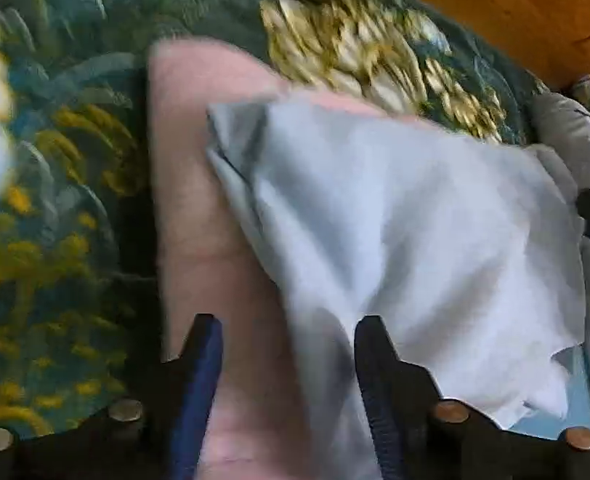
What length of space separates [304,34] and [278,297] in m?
0.26

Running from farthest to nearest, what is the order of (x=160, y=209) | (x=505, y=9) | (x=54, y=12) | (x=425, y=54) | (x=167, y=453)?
(x=505, y=9), (x=425, y=54), (x=54, y=12), (x=160, y=209), (x=167, y=453)

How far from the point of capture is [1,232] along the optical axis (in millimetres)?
161

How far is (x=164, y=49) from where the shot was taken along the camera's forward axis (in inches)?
8.65

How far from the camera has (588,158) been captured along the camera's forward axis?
543 mm

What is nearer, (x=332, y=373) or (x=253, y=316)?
(x=332, y=373)

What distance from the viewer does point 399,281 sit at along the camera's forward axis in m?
0.16

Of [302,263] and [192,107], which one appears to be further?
[192,107]

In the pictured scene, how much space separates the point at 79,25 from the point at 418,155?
200mm

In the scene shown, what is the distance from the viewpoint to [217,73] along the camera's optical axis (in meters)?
0.20

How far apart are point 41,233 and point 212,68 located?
0.376ft

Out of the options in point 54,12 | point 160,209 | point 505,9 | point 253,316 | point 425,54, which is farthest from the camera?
point 505,9

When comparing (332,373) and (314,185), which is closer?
(332,373)

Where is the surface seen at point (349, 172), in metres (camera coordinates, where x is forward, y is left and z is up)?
(0.164, -0.020, 0.025)

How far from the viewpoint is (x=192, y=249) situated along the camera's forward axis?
0.543 ft

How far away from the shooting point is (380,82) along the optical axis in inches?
14.90

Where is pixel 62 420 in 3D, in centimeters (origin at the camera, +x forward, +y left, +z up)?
(15.3, 9.3, -7.5)

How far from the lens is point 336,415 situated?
128 millimetres

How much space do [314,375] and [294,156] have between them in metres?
0.08

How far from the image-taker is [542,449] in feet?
0.23

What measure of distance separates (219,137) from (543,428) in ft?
1.34

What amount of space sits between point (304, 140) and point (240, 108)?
1.23 inches

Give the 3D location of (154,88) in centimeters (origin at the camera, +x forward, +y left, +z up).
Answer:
(21.2, 7.2, 7.7)
